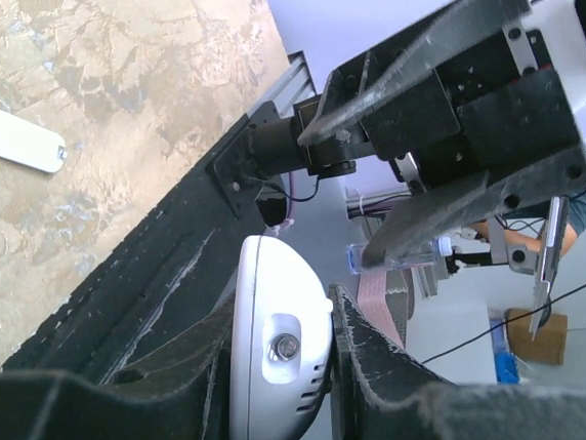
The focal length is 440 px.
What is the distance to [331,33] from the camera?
2.385ft

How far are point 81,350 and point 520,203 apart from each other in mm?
274

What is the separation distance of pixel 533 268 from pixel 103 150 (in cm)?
74.9

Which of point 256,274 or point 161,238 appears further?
point 161,238

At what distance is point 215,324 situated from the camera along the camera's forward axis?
0.099 meters

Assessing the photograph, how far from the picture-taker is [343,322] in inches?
4.03

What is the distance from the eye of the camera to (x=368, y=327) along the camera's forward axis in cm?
10.1

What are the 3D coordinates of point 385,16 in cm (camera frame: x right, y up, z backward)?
(14.9, 32.5, -69.3)

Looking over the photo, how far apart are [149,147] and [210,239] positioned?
103mm

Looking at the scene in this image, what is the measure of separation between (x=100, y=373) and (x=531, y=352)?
9.883 feet

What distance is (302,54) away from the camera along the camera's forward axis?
0.756m

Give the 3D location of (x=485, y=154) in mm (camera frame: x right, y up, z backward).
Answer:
(102, 35, -226)

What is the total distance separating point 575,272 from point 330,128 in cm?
274.6

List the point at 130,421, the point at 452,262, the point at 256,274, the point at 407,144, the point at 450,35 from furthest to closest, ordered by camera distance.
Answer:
1. the point at 452,262
2. the point at 407,144
3. the point at 450,35
4. the point at 256,274
5. the point at 130,421

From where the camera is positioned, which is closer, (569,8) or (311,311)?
(311,311)

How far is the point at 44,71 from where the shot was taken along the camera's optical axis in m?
0.294

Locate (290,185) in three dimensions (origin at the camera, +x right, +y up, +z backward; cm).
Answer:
(-0.3, 4.7, -60.0)

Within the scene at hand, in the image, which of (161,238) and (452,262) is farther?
(452,262)

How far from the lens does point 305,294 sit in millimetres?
91

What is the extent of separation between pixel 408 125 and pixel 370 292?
601 millimetres

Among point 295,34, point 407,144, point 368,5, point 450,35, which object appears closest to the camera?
point 450,35

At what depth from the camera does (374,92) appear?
0.609ft

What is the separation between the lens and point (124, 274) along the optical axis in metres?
0.330
